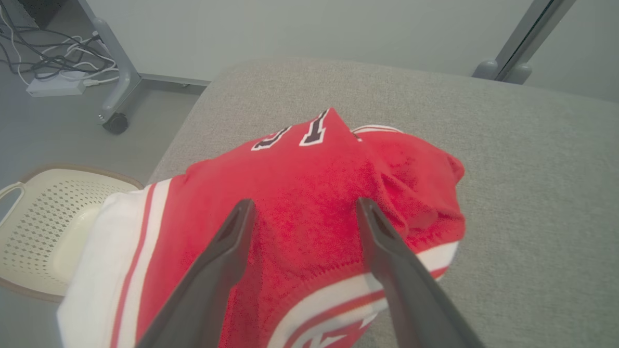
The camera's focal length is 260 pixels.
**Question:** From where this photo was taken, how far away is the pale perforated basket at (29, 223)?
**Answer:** Approx. 50.9 centimeters

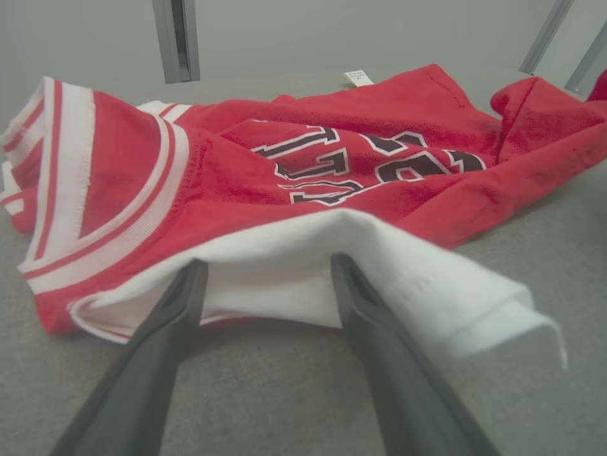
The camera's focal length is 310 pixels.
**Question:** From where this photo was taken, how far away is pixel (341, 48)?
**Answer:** Approx. 71.9 centimeters

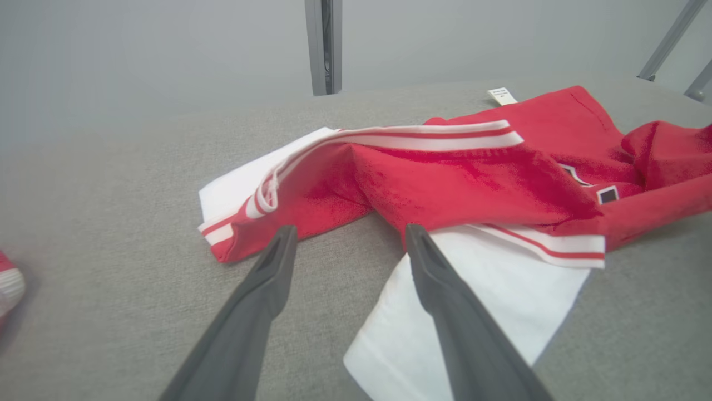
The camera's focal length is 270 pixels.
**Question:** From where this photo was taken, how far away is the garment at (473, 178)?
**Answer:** Approx. 15.4 centimeters

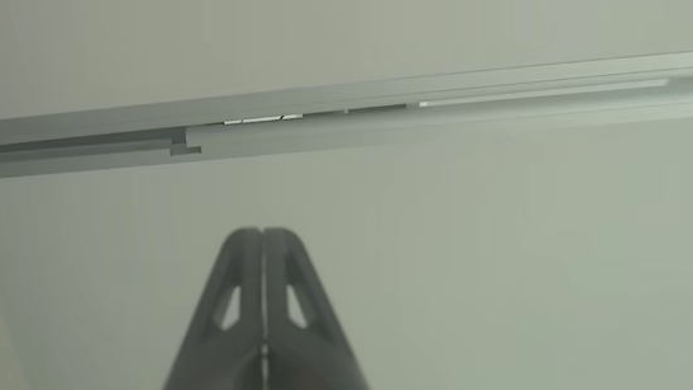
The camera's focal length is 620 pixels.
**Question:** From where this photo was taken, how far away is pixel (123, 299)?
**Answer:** Approx. 73.7 centimeters

